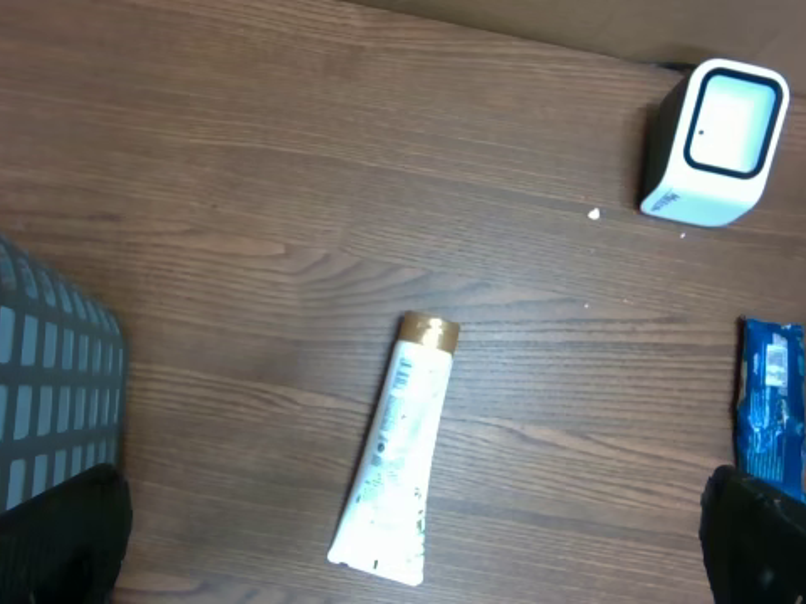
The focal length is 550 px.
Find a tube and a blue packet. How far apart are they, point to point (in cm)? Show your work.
Tube: pixel (376, 546), depth ≈ 43.3 cm
Blue packet: pixel (771, 437), depth ≈ 47.3 cm
Difference in the image plane ≈ 35.2 cm
Depth difference = 47.3 − 43.3 = 4.0 cm
Straight-line distance = √(difference in the image plane² + depth difference²) = √(35.2² + 4.0²) = 35.4 cm
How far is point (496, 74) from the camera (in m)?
0.534
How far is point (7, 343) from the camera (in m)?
0.251
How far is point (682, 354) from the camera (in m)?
0.501
